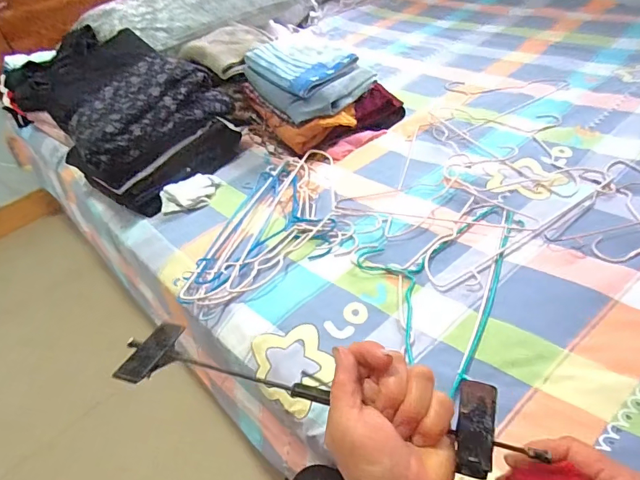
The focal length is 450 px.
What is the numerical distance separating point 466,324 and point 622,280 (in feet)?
0.83

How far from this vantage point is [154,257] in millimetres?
955

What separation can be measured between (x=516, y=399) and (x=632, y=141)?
2.452 feet

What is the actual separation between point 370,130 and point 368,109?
2.04 inches

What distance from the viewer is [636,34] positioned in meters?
1.47

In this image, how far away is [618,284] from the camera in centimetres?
69.1

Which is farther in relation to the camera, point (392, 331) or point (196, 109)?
point (196, 109)

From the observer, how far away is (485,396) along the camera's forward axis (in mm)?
305

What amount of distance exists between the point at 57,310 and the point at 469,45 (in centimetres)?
181.0

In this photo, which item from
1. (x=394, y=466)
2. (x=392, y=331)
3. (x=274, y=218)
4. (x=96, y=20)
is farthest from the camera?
(x=96, y=20)

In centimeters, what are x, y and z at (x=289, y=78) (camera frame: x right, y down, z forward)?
(-7.4, -39.5, 109.6)

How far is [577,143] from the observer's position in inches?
40.48

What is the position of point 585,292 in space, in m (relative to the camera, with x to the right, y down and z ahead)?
(0.417, 0.082, 0.705)

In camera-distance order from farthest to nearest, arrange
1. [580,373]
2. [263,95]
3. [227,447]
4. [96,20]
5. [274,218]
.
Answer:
[96,20] > [263,95] > [227,447] > [274,218] > [580,373]

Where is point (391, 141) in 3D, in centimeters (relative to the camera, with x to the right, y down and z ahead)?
(17.9, -24.8, 112.6)

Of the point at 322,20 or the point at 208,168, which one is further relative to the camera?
the point at 322,20

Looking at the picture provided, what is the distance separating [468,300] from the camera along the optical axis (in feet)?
2.34

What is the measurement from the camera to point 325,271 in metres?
0.81

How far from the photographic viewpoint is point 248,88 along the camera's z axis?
1.22 metres

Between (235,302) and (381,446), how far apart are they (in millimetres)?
550

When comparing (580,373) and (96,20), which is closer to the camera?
(580,373)

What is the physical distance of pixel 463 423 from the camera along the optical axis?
29.7 cm

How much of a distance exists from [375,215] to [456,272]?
0.20 meters
